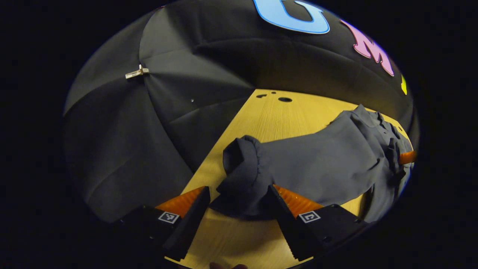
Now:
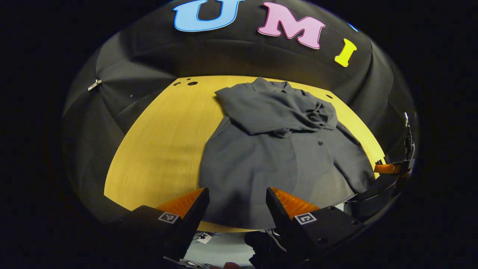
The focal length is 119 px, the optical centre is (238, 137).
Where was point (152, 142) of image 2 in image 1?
hidden
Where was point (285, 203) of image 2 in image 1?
on the gripper
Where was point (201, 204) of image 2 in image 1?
on the gripper
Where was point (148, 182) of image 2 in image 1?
out of view
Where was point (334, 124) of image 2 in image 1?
out of view
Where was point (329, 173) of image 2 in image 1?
out of view
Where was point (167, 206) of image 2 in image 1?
on the gripper
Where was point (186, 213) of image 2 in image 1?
on the gripper
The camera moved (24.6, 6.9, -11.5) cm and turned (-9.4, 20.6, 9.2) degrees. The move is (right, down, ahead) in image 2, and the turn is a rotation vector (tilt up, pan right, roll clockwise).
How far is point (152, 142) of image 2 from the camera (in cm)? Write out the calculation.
In image 1: hidden, so can't triangulate
Estimated depth ≈ 25.0 cm
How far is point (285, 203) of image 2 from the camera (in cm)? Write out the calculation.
In image 1: it moves with the camera, so can't triangulate
Estimated depth ≈ 9.6 cm
